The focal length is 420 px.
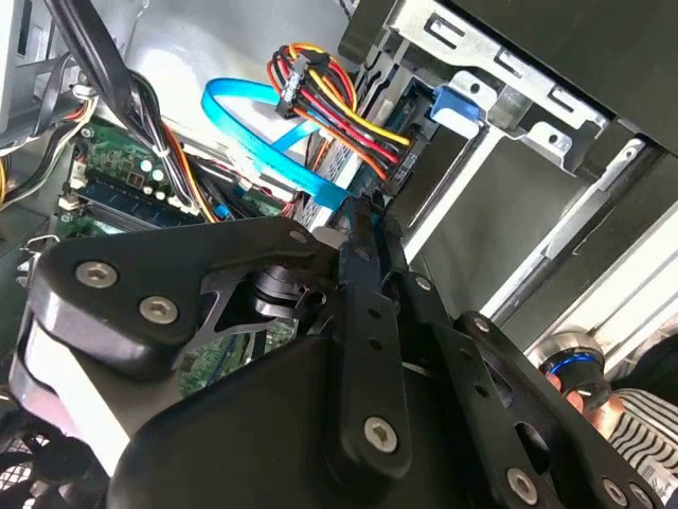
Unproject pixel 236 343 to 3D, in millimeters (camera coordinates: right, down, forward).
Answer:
(-85, 77, 358)

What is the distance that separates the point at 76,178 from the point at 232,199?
113 mm

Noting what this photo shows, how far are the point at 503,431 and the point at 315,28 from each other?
0.27 m

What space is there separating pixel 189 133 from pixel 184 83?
34mm

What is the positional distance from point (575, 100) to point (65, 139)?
0.966 ft

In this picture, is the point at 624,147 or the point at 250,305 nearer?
the point at 250,305

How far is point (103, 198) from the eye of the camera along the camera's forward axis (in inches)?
11.23

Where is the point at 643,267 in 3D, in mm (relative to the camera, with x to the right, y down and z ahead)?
(278, 14, 377)

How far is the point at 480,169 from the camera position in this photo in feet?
0.90

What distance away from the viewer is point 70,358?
0.212ft

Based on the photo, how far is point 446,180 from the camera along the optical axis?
16.4cm

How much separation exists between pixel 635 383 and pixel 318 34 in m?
0.78

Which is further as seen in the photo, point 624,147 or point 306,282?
point 624,147

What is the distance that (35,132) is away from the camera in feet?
0.71

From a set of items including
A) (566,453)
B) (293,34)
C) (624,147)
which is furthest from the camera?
(293,34)

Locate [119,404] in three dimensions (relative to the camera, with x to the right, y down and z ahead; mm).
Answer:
(-33, 23, 62)

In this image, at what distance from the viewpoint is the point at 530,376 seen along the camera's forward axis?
104 mm

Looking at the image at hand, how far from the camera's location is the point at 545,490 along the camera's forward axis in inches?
2.63

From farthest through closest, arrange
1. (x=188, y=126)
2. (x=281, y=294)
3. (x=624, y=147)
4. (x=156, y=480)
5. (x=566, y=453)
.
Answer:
(x=188, y=126)
(x=624, y=147)
(x=281, y=294)
(x=566, y=453)
(x=156, y=480)

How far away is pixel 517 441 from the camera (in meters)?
0.07

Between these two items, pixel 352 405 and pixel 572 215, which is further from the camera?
pixel 572 215

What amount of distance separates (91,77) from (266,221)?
0.14 metres

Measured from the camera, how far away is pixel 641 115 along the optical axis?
5.14 inches
